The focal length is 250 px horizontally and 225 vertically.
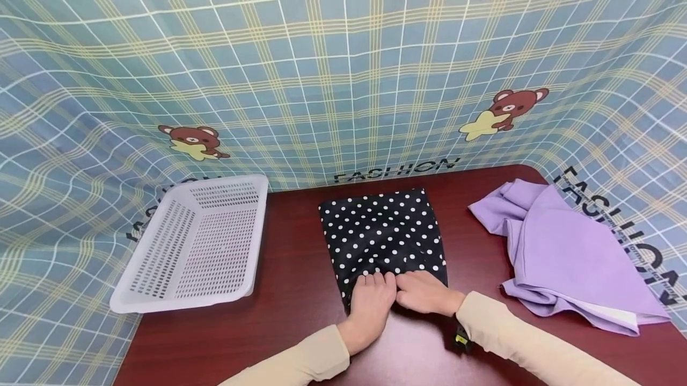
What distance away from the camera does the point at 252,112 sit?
44.5 centimetres

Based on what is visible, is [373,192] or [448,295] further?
[373,192]

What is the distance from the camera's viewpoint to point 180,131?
48.6 centimetres

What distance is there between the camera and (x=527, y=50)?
387mm

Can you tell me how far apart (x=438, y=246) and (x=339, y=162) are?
0.31 m

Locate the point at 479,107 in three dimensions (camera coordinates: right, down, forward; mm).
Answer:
(265, -182, 485)

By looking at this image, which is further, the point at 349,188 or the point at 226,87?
the point at 349,188

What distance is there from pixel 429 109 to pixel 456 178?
0.33 meters

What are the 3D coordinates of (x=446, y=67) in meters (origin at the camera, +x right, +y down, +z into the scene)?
(0.163, -0.216, 0.394)

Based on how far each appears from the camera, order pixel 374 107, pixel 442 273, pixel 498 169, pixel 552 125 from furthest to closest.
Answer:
pixel 498 169
pixel 552 125
pixel 442 273
pixel 374 107

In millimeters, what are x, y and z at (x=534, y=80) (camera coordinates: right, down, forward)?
(339, -220, 444)

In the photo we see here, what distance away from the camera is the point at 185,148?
55.6cm

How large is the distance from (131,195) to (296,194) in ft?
1.23

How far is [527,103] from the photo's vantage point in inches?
19.47

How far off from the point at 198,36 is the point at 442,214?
1.980 ft

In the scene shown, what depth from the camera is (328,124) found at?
0.48 metres

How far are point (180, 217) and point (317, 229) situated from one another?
0.36m

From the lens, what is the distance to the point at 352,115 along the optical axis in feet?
1.50

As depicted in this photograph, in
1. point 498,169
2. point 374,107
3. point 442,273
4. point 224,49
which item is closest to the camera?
point 224,49

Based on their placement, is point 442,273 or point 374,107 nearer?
point 374,107

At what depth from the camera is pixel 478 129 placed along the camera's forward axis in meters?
0.55

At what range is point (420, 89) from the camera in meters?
0.43

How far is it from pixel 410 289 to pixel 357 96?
1.237ft
